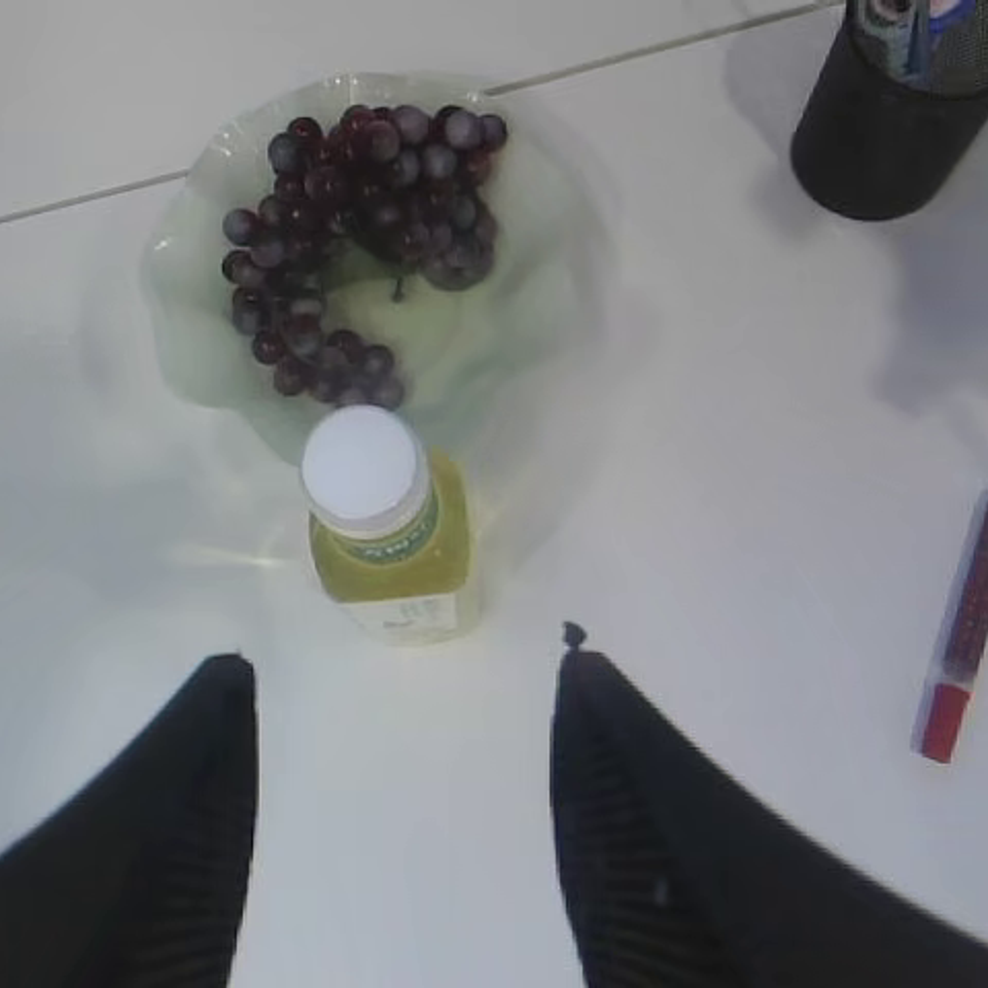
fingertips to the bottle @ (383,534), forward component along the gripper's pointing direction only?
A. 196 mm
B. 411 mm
A
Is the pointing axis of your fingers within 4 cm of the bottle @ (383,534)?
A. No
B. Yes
A
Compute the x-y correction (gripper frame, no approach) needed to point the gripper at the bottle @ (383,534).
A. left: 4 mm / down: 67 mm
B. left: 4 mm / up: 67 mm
A
